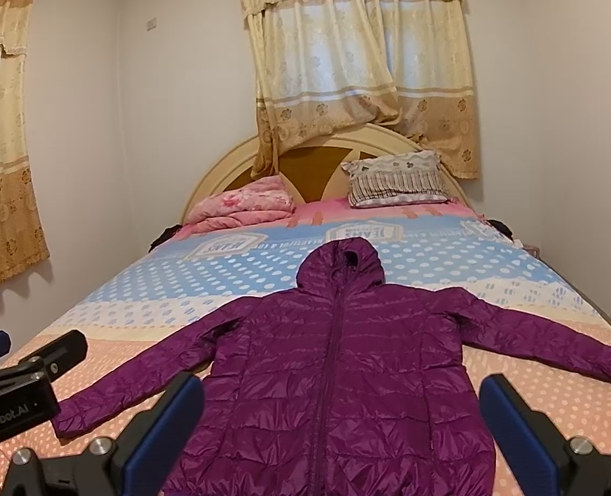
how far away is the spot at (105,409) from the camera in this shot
44.8 cm
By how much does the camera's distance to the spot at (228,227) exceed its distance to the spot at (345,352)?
119.2 cm
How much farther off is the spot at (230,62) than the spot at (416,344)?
148.4 cm
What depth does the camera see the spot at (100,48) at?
189.2 cm
